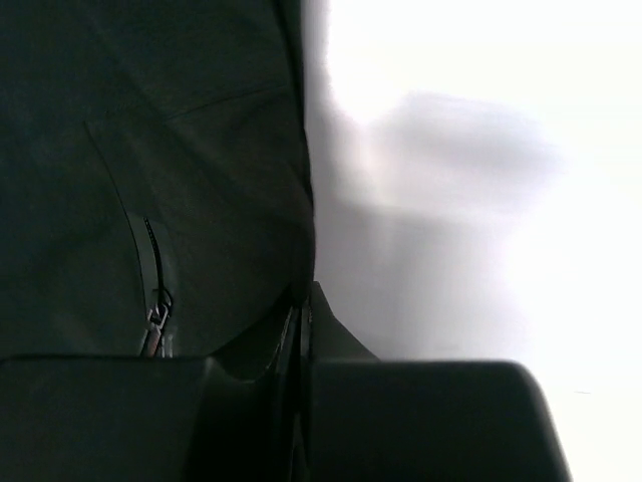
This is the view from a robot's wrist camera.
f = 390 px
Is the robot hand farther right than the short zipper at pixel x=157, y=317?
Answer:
Yes
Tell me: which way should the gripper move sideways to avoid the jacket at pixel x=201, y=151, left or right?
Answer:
Right
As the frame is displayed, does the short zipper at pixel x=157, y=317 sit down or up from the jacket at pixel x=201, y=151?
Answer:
Down
